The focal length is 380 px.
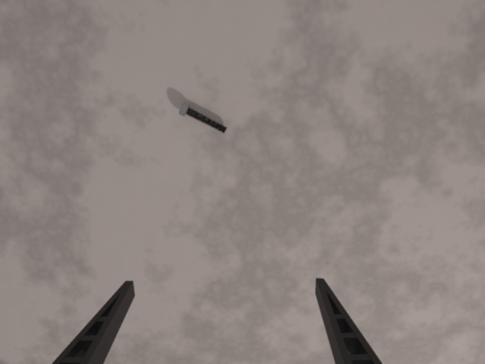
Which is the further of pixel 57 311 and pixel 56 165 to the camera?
pixel 57 311

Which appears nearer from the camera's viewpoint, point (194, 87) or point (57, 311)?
point (194, 87)

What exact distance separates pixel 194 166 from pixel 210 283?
0.316 feet

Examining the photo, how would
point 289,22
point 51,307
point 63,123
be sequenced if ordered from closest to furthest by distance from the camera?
1. point 289,22
2. point 63,123
3. point 51,307

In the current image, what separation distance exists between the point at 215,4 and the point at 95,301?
0.243 m

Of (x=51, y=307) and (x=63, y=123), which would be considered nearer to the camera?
(x=63, y=123)

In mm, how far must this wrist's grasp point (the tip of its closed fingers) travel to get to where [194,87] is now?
157

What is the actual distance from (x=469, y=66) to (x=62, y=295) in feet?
1.128

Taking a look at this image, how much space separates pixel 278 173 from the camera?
27.2cm

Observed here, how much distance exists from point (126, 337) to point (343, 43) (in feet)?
0.931

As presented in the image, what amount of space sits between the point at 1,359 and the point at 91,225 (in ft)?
0.510

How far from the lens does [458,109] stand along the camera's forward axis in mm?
257

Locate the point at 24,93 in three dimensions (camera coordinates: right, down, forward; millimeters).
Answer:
(-150, -61, 258)

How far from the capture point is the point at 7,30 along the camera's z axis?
0.808 ft

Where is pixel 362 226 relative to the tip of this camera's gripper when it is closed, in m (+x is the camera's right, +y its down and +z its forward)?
(0.097, -0.006, 0.142)

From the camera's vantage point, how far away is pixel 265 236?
0.286m

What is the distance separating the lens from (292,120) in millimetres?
261

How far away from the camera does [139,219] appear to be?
28.3 cm

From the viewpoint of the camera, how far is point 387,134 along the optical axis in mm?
262

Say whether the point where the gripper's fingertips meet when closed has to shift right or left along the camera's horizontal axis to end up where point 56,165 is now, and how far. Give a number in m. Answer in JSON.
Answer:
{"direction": "left", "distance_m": 0.128}

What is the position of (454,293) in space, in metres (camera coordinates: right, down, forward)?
(0.169, 0.088, 0.298)

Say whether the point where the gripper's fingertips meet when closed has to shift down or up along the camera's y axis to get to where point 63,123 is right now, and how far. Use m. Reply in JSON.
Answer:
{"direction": "up", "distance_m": 0.080}

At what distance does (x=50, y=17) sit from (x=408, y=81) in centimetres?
24.0

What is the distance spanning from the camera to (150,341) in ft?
1.033

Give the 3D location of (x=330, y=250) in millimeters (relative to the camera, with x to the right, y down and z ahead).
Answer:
(68, 53, 288)

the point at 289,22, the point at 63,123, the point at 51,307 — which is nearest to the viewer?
the point at 289,22

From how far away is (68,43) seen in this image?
0.814ft
